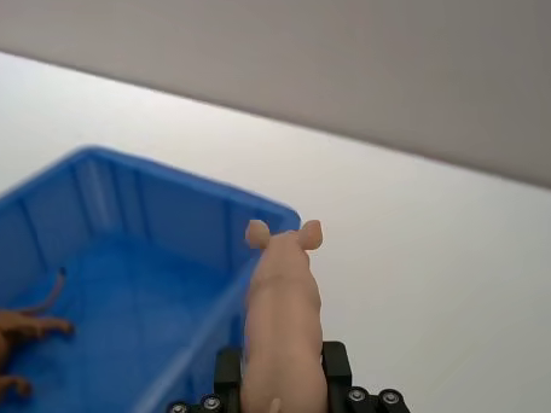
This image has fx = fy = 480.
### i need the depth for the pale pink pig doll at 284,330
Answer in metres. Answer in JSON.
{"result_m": 0.158}

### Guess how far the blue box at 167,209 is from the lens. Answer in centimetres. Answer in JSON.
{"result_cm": 34.0}

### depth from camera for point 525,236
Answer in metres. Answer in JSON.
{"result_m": 0.399}

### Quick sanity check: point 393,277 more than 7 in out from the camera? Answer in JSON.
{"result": true}

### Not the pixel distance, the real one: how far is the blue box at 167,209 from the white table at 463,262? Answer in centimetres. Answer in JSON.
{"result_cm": 23.0}

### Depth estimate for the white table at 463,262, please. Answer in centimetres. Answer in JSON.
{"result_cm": 37.2}

